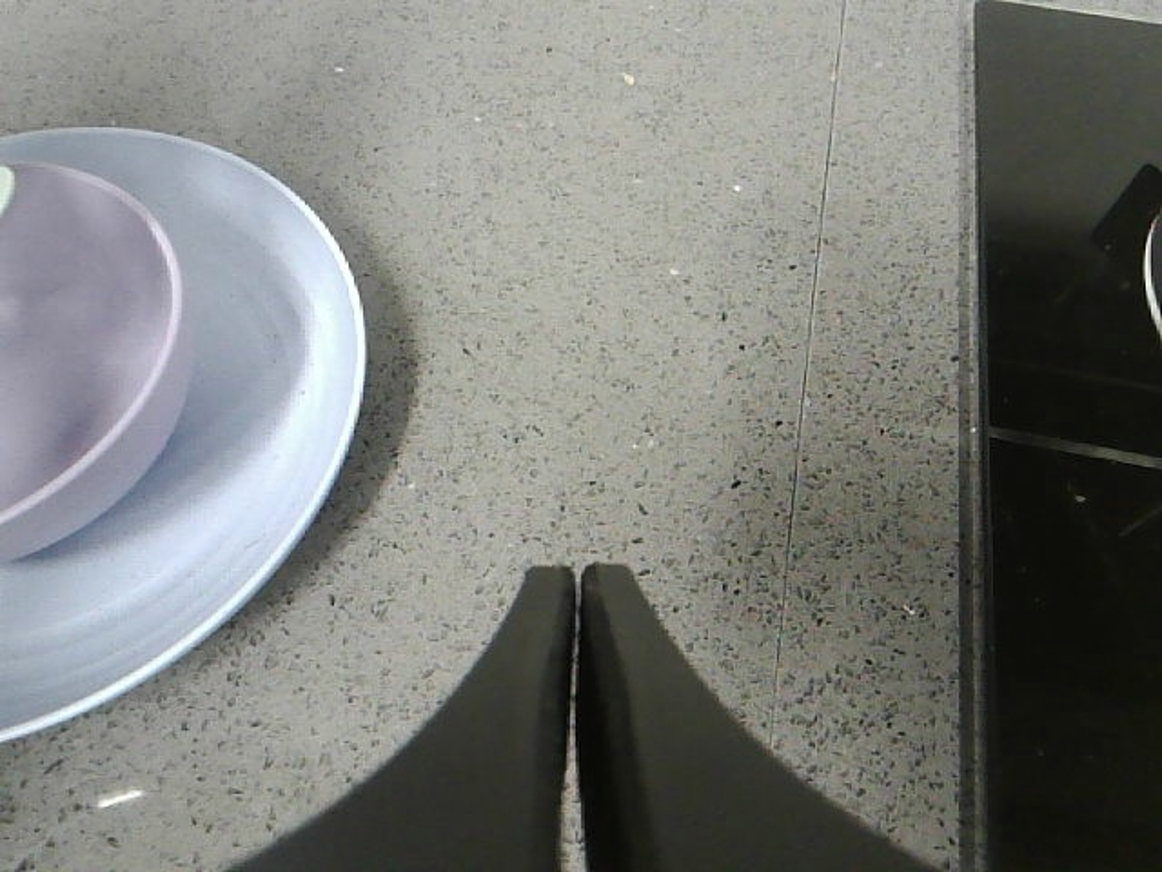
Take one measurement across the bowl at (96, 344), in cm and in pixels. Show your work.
Actual size ≈ 10.6 cm
Endpoints: (96, 178), (96, 516)
Size in pixels = 516 - 178 = 338 px
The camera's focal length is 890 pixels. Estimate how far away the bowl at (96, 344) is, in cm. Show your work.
Depth = focal length × actual size / size in pixels = 890 × 10.6 / 338 = 27.9 cm
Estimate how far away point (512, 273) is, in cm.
34.8
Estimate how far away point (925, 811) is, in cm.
25.1
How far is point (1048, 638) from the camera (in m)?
0.270
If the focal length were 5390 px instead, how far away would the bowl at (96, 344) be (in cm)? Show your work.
Depth = focal length × actual size / size in pixels = 5390 × 10.6 / 338 = 169.0 cm
